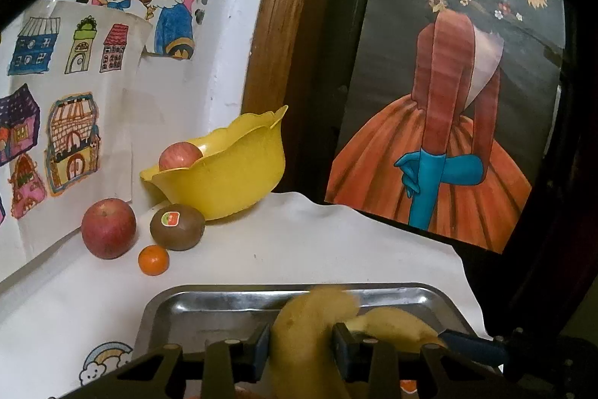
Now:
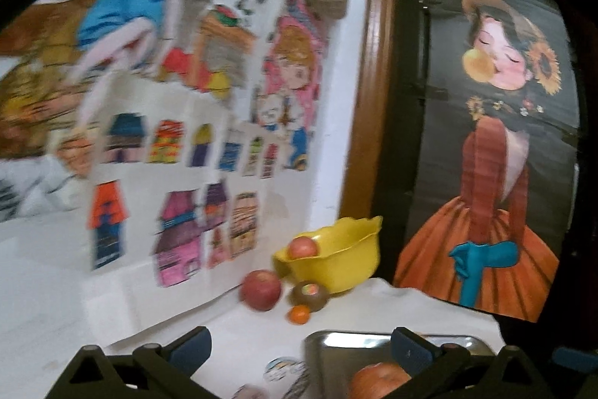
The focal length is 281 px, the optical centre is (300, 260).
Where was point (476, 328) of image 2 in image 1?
[431, 266]
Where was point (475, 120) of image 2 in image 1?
[435, 11]
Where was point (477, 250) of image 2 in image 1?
[432, 161]
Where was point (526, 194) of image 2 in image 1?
[497, 104]
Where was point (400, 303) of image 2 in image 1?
[324, 227]
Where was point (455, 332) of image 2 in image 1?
[400, 277]
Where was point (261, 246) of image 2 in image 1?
[114, 165]
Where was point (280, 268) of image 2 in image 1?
[153, 191]
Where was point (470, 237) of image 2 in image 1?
[423, 144]
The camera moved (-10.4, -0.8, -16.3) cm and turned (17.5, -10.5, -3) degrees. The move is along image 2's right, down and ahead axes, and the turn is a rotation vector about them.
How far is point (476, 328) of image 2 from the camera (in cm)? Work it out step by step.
Match in image 1: (431, 266)
Lens distortion: too large to triangulate
Depth ≈ 49.0 cm
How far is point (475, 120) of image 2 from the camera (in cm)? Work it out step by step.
Match in image 1: (435, 11)
Lens distortion: too large to triangulate
Depth ≈ 68.6 cm
